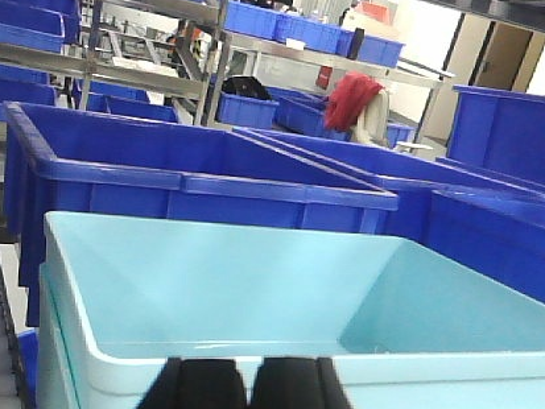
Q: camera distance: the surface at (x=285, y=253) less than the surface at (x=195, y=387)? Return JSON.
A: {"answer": false}
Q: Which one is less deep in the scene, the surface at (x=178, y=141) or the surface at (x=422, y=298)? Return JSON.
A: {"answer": "surface at (x=422, y=298)"}
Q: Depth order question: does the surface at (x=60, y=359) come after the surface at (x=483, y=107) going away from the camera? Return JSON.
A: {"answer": false}
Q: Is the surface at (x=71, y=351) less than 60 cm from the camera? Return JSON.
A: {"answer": true}
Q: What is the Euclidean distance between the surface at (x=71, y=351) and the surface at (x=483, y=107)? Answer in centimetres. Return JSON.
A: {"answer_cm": 129.0}
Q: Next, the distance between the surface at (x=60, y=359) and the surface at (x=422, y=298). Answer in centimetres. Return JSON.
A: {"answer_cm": 32.3}
